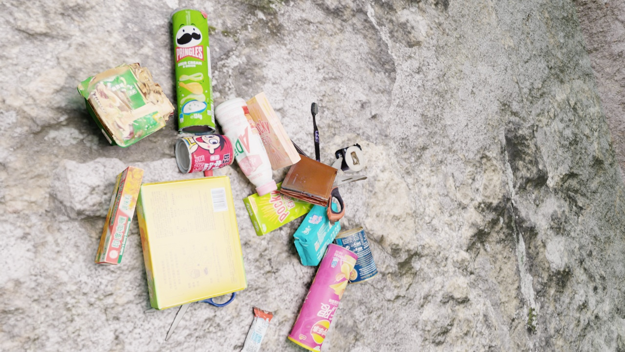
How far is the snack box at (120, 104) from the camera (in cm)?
75.3
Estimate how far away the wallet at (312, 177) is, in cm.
93.5
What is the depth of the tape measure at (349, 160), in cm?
108.9
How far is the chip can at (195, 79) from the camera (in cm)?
86.0
